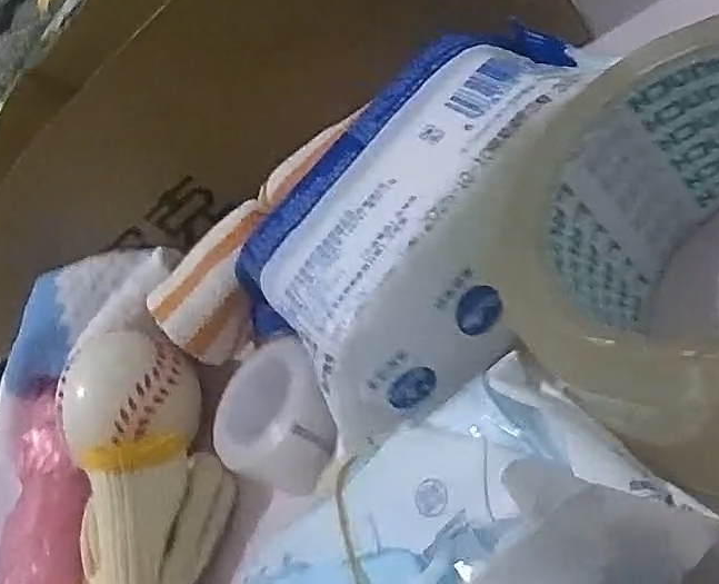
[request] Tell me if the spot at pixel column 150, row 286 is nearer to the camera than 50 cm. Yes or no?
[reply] yes
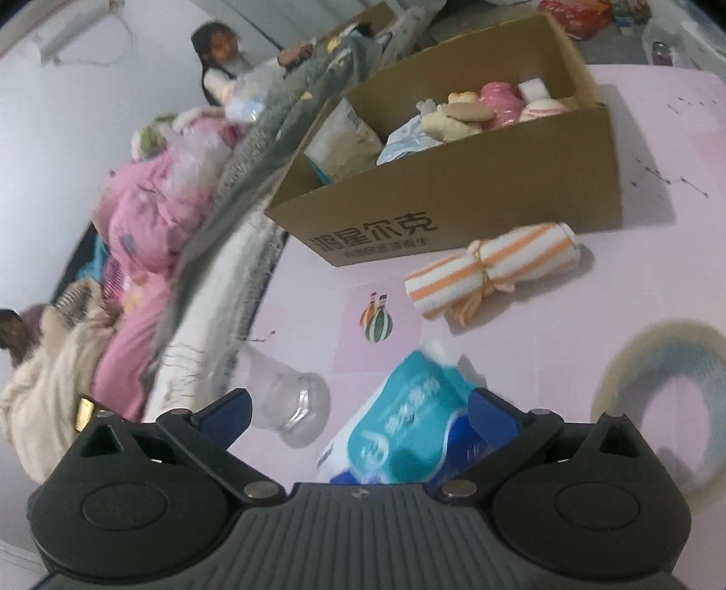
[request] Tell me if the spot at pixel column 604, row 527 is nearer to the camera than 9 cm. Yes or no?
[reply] yes
